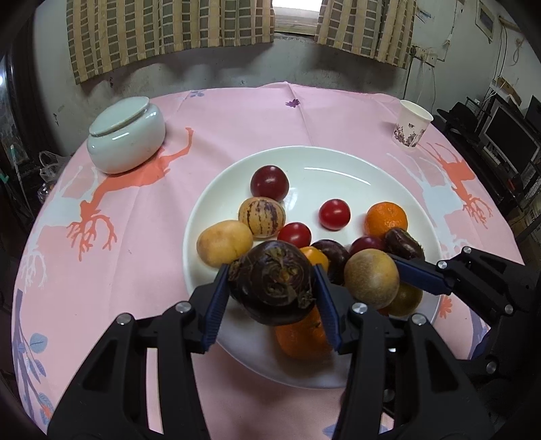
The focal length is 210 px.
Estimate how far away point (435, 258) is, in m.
0.162
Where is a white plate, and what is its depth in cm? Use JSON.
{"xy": [337, 162], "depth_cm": 25.0}
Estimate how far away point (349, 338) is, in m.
0.063
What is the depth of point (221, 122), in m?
0.323
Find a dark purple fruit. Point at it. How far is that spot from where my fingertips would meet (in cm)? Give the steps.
Where the fingertips would meet: pixel (270, 269), depth: about 13.1 cm
Dark purple fruit: pixel (272, 282), depth: about 9.6 cm
Ahead = object depth - fingertip depth = 9.6 - 13.1 = -3.5 cm
Right of the fingertips: about 0.1 cm
Down from the fingertips: about -0.3 cm
Straight-line distance = sqrt(ahead^2 + right^2 + down^2) = sqrt((-3.5)^2 + 0.1^2 + (-0.3)^2) = 3.5 cm
